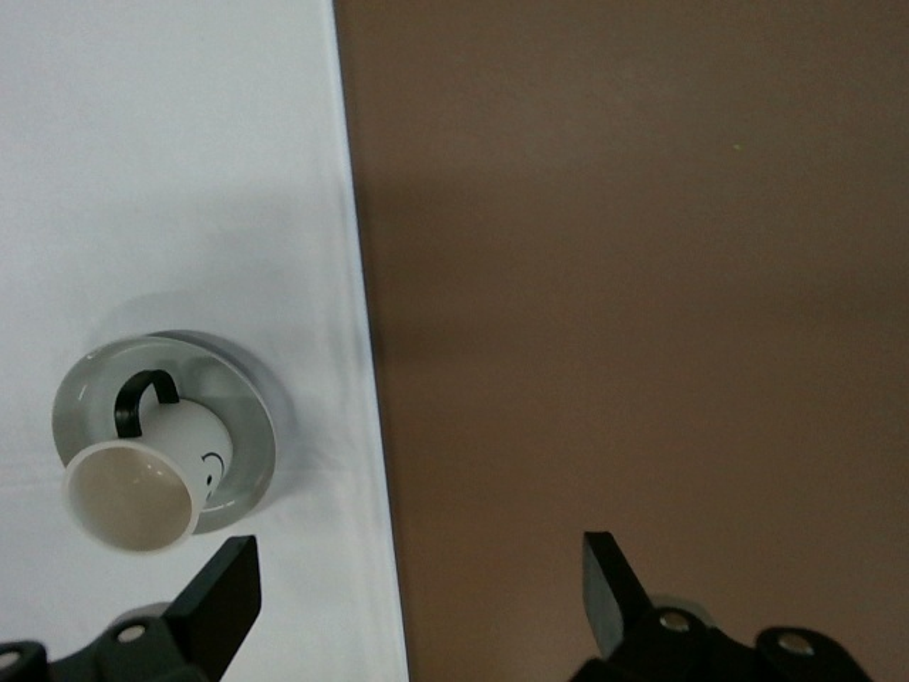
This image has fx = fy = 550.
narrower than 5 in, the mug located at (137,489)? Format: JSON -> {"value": true}
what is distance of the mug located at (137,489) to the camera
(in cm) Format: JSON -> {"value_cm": 43.9}
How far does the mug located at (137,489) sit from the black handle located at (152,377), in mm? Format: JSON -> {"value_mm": 99}
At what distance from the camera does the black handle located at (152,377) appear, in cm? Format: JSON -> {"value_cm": 41.4}
